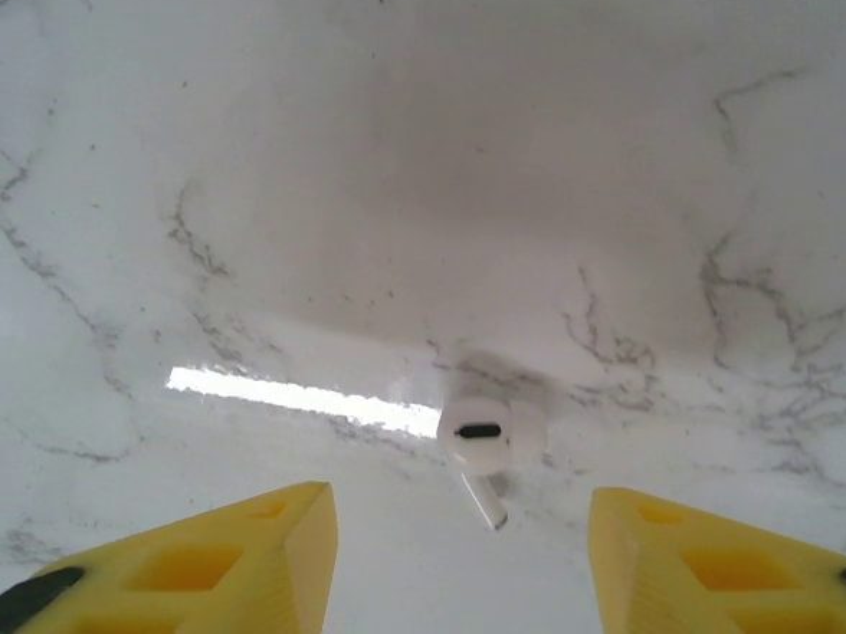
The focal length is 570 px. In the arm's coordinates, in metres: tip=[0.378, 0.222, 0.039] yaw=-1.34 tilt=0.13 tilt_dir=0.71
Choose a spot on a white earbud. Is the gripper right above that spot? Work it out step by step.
White earbud: pixel (491, 436)
Spot straight below the gripper: (468, 447)
Error right in the picture ≈ 0.004 m
Error up in the picture ≈ 0.002 m
Picture right, in the arm's axes = (cos(yaw), sin(yaw)) = (cos(-1.34), sin(-1.34)) = (0.229, -0.973)
Picture up, in the arm's axes = (-sin(yaw), cos(yaw)) = (0.973, 0.229)
Move = error right · picture right + error up · picture up = 0.004 · (0.229, -0.973) + 0.002 · (0.973, 0.229) = (0.003, -0.003) m
New position = tip + move = (0.378, 0.222) + (0.003, -0.003) = (0.381, 0.219) m
Distance to move = √(0.003² + (-0.003)²) = 0.004 m
Lined up (within 0.02 m)? 0.004 < 0.02, so yes
